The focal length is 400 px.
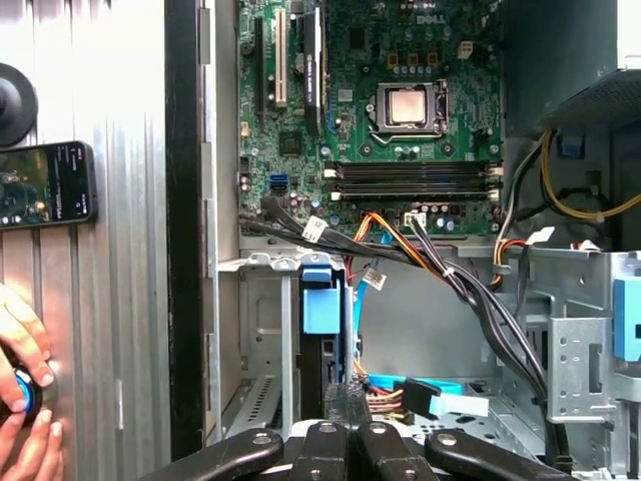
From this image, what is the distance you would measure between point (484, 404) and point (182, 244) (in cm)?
17.3

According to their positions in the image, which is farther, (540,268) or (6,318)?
(6,318)

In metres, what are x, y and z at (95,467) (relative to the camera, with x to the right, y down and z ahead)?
(-0.231, 0.228, 0.402)

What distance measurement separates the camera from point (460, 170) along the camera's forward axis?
0.362 meters

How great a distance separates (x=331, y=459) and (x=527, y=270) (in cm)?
26.5

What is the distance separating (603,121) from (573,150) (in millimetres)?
47

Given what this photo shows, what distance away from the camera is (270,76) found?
0.361 m

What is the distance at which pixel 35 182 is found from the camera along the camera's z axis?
0.383 meters

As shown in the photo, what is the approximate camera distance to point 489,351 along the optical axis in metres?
0.324

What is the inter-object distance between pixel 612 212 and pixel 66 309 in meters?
0.506

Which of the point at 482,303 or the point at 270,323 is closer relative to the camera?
the point at 482,303

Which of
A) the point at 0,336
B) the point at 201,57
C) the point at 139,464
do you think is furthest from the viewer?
the point at 139,464

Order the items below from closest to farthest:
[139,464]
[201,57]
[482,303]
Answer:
[201,57]
[482,303]
[139,464]

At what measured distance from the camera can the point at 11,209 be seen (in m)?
0.385

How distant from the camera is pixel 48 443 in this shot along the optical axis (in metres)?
0.387

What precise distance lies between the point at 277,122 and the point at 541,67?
8.86 inches

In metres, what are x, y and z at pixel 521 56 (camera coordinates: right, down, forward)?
(0.175, -0.164, 0.342)

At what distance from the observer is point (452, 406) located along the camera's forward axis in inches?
7.03

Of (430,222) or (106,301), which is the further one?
(106,301)

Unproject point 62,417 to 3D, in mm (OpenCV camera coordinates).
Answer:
(-264, 176, 400)

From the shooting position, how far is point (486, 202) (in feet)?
1.209

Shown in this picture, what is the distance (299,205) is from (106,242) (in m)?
0.199

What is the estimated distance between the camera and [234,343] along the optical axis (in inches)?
14.19
